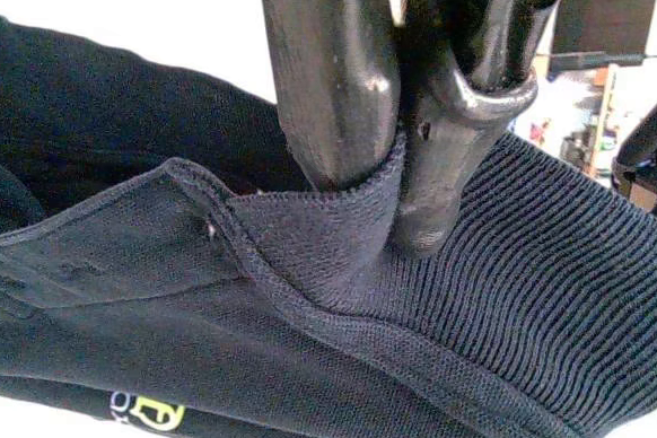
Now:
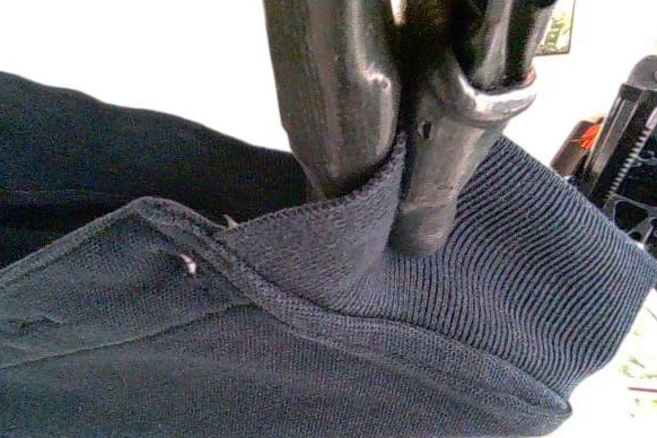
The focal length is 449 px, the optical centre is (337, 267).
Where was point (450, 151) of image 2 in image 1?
on the gripper
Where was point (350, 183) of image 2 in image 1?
on the gripper
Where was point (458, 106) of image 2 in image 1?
on the gripper
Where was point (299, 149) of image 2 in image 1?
on the gripper
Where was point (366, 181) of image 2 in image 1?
on the gripper
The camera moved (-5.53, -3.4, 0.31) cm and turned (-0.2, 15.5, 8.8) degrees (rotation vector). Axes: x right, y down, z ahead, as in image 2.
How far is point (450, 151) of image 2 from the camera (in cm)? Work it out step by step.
Same point in image 1: it moves with the camera, so can't triangulate
Depth by eye ≈ 6.5 cm
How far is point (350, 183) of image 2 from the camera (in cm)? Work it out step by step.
Same point in image 1: it moves with the camera, so can't triangulate
Depth by eye ≈ 6.7 cm
